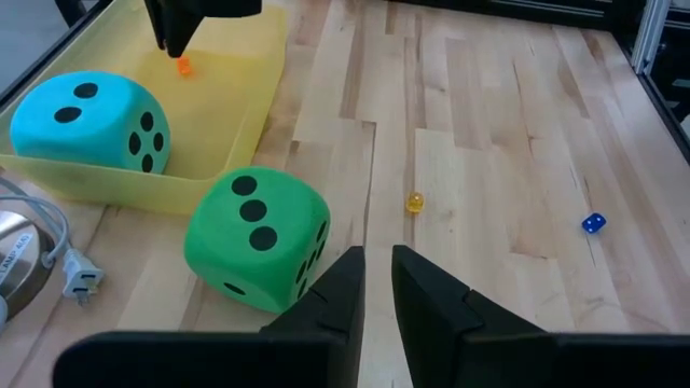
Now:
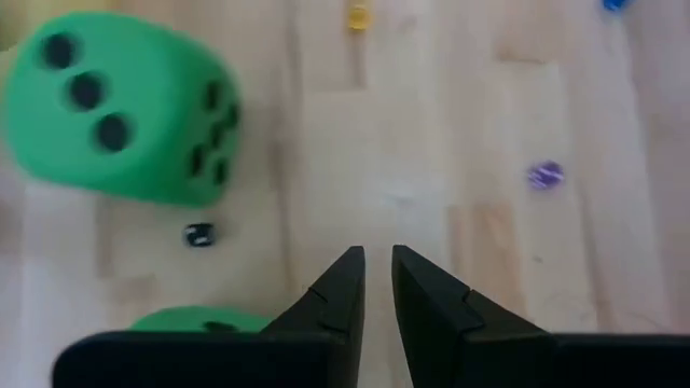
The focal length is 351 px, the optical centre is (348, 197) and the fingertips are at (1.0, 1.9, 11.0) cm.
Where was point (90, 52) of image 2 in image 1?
[259, 189]
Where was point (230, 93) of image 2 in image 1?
[326, 234]
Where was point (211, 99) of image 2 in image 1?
[319, 234]
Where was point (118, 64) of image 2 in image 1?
[275, 199]
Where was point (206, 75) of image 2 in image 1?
[324, 217]
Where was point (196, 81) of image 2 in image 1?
[319, 219]
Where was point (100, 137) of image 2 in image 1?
[252, 240]
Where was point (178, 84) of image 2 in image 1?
[311, 218]
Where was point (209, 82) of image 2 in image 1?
[324, 222]
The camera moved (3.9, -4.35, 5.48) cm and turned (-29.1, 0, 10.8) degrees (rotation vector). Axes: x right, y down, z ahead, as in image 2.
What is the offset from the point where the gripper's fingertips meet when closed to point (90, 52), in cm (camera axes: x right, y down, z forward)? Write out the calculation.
Same point in image 1: (259, 189)
Lens distortion: small
Corrected for the turn = (259, 189) rotated by (29.1, 0, -10.8) degrees = (228, 13)
Shift in x = 228 - 90 = 138 px
Pixels from centre = 228 - 348 = -120 px
Depth = (focal length * move right - pixels from centre * move ahead) / shift = (351 * 3.9 - (-120) * 5.48) / 138 = (1368.9 - (-657.6)) / 138 = 2026.5 / 138 = 14.7 cm
Right of the camera ~ -11.0 cm
Down from the camera ~ -6.2 cm
From the fingertips = (right, down, depth) - fingertips = (-11.0, -6.2, 14.7) - (1.0, 1.9, 11.0) = (-12.0, -8.1, 3.7) cm
Would closing now pinch that exact spot? no
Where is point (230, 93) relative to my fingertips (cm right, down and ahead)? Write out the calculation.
Same point in image 1: (326, 234)
Lens distortion: small
Corrected for the turn = (326, 234) rotated by (29.1, 0, -10.8) degrees = (314, 53)
Shift in x = 314 - 230 = 84 px
Pixels from centre = 314 - 348 = -34 px
Depth = (focal length * move right - pixels from centre * move ahead) / shift = (351 * 3.9 - (-34) * 5.48) / 84 = (1368.9 - (-186.32)) / 84 = 1555.22 / 84 = 18.5 cm
Right of the camera = (x - centre x) * depth / focal length = (230 - 348) * 18.5 / 351 = -6.2 cm
Down from the camera = (y - centre y) * depth / focal length = (93 - 197) * 18.5 / 351 = -5.5 cm
From the fingertips = (right, down, depth) - fingertips = (-6.2, -5.5, 18.5) - (1.0, 1.9, 11.0) = (-7.2, -7.4, 7.5) cm
Would closing now pinch that exact spot? no
